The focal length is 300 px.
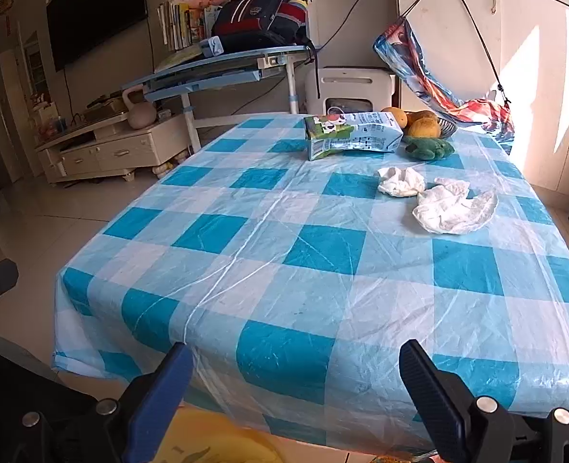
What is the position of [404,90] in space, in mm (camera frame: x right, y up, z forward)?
(459, 567, 1007)

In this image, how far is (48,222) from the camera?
147.7cm

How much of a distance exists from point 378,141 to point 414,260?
21.8cm

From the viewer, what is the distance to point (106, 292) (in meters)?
0.216

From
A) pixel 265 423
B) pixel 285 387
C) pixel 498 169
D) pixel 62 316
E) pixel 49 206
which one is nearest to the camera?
pixel 285 387

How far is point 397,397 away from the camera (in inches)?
5.18

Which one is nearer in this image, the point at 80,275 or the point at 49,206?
the point at 80,275

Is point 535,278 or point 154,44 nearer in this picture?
point 535,278

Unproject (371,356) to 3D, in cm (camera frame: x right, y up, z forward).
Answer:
(4.7, -6.7, 14.5)

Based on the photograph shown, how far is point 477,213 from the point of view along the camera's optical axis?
23.9 centimetres

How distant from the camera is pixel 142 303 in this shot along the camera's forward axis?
20.0 centimetres

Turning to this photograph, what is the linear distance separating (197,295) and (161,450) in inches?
10.66

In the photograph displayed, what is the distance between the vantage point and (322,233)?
9.72 inches

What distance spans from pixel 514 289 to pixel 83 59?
273.9 centimetres

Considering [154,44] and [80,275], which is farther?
[154,44]

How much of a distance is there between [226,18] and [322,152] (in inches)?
36.02

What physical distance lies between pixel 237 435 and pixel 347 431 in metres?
0.225

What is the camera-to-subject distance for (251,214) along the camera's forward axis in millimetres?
288

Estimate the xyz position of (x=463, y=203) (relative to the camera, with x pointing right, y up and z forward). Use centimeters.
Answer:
(17.3, 3.2, 25.1)

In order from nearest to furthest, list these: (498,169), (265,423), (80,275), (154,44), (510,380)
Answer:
(510,380), (265,423), (80,275), (498,169), (154,44)

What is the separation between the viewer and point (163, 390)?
8.0 cm

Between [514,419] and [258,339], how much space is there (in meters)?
0.140

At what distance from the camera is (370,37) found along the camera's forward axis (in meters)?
1.112
